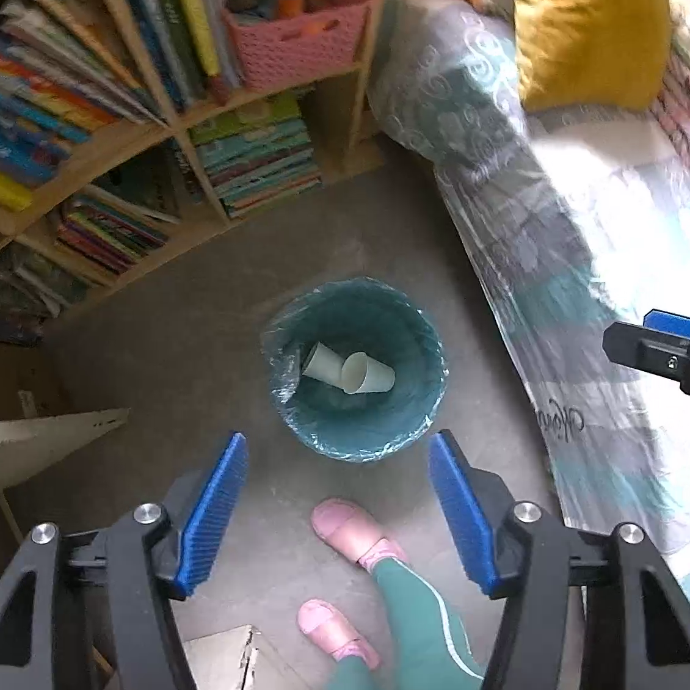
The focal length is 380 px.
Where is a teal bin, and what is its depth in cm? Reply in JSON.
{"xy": [355, 315], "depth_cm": 62.7}
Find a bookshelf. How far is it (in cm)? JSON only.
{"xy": [334, 113], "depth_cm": 62.9}
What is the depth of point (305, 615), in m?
0.682
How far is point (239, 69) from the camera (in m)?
0.366
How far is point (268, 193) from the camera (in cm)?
72.8
